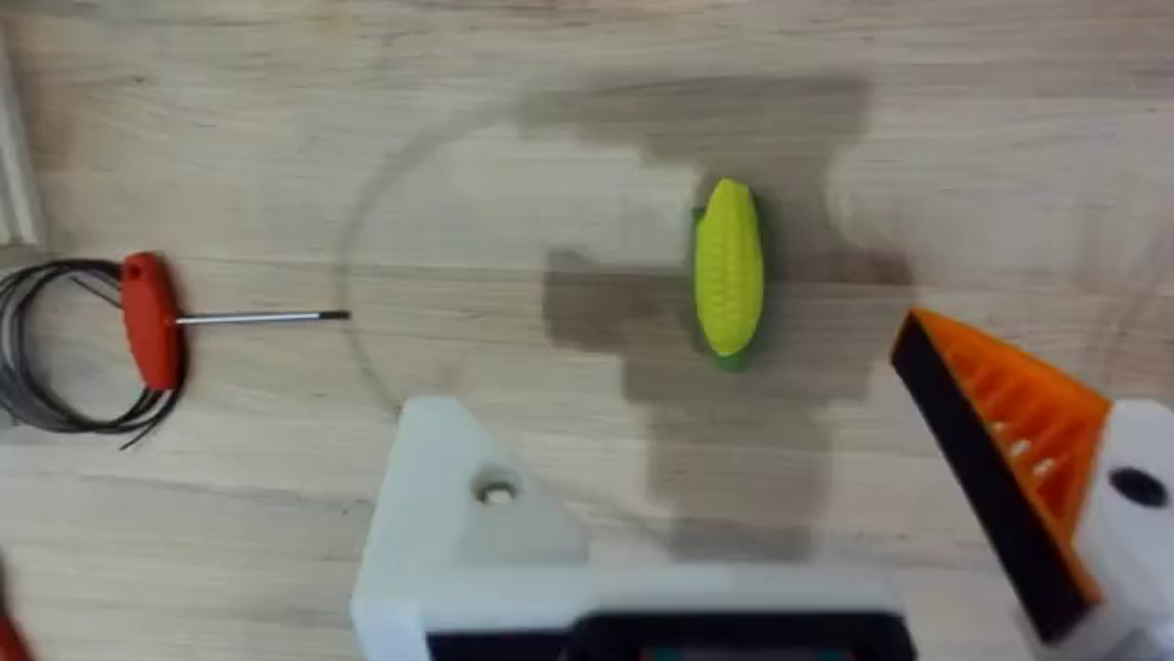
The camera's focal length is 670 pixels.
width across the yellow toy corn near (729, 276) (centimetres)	3
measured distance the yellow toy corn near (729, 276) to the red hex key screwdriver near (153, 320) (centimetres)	31
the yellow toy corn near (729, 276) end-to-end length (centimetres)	10
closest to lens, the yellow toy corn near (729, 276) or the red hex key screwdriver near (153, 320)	yellow toy corn
